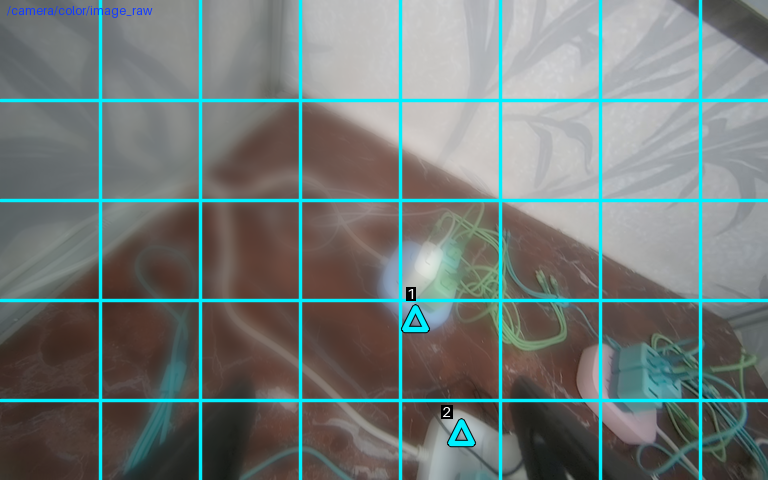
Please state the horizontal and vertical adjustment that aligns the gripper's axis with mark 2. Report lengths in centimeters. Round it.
right 8 cm / down 20 cm
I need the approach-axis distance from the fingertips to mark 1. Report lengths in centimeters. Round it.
20 cm
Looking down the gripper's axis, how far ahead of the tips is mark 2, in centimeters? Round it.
10 cm
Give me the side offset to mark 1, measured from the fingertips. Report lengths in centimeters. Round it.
right 4 cm
